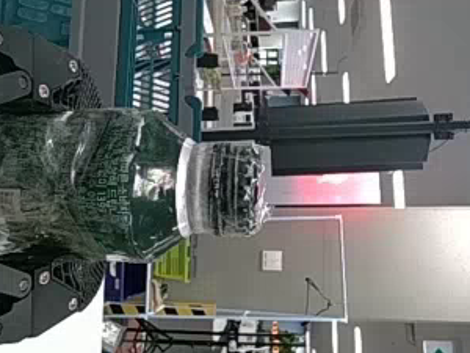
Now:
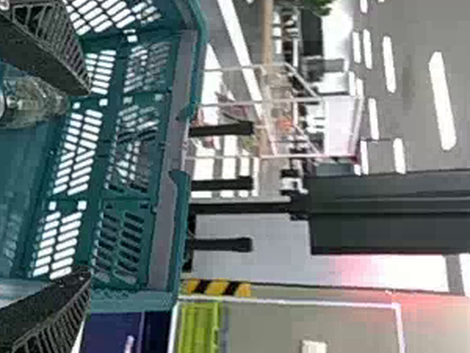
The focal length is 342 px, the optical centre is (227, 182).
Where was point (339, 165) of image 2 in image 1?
[289, 97]
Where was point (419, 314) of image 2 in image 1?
[356, 222]
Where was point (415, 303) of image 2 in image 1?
[354, 214]
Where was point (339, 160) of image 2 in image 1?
[290, 93]
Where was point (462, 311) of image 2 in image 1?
[390, 218]
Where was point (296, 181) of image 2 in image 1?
[249, 114]
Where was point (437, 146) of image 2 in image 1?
[380, 79]
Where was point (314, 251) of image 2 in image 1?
[274, 173]
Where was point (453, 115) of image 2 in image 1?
[395, 48]
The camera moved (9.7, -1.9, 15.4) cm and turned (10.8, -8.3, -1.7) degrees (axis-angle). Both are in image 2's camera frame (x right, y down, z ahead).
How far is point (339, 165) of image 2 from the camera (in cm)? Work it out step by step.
Same point in image 1: (289, 97)
Lens distortion: small
Corrected for the turn = (289, 97) rotated by (-10.8, 8.3, 1.7) degrees = (341, 164)
Parallax in x = 341 − 339 = 2 px, too small to triangulate
Depth by eye ≈ 706.5 cm
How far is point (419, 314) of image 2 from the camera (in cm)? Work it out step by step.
Same point in image 1: (356, 222)
Lens distortion: small
Corrected for the turn = (356, 222) rotated by (-10.8, 8.3, 1.7) degrees = (421, 300)
Parallax in y = 300 − 314 = -14 px
Pixels from centre = 300 − 182 = 118 px
Depth = (focal length × move down − pixels from centre × move ahead) ÷ parallax = (342 × (-1.9) − 118 × 15.4) ÷ (-14) = (-649.8 − 1817.2) ÷ (-14) = -2467 ÷ (-14) = 176.2 cm
